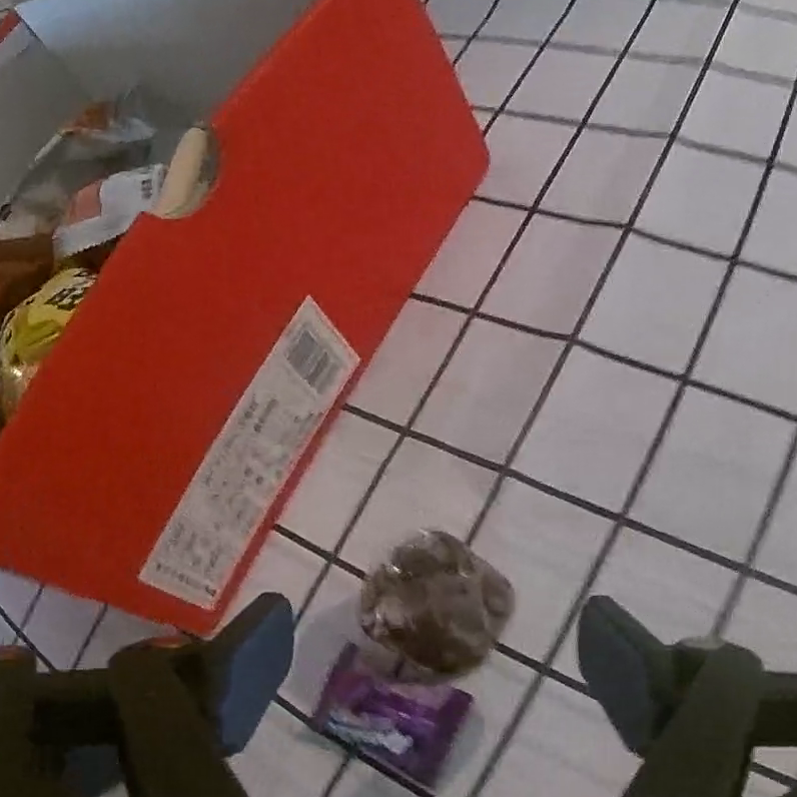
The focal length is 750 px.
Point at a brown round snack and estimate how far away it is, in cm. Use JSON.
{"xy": [439, 606], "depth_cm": 17.7}
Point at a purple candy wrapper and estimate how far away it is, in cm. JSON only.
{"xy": [400, 724], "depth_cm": 19.1}
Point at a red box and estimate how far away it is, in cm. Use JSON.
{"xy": [310, 55], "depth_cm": 18.0}
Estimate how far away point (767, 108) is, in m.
0.239
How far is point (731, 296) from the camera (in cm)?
21.5
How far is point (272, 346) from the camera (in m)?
0.210
